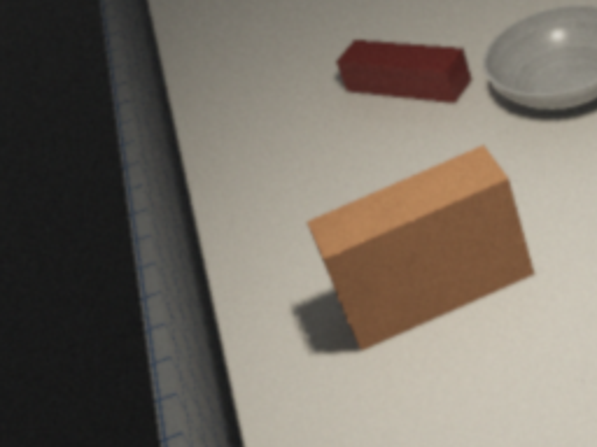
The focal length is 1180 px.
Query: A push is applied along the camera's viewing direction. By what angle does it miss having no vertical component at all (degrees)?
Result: 38°
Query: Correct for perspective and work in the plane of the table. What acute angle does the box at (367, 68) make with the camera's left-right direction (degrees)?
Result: 33°
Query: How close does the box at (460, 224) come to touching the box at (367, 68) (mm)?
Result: 273 mm
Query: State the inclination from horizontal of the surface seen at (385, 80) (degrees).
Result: 90°
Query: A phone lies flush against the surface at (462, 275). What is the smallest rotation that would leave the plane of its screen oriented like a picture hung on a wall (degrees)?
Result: 0°
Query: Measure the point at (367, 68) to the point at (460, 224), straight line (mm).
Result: 428 mm
